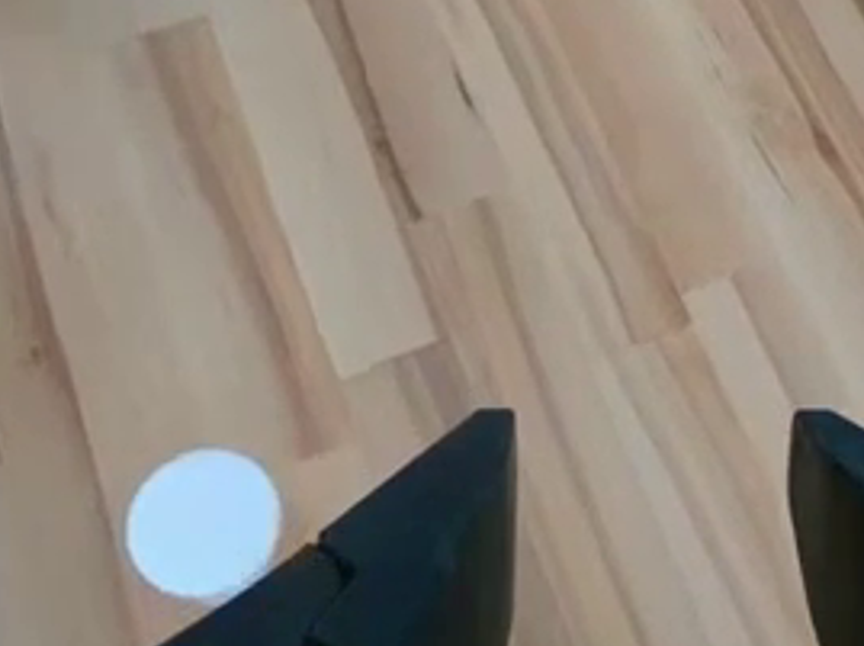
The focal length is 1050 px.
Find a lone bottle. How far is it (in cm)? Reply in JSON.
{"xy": [203, 525], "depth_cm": 30.9}
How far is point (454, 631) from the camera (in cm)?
7.2
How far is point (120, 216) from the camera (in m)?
0.417
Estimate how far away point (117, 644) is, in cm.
36.0
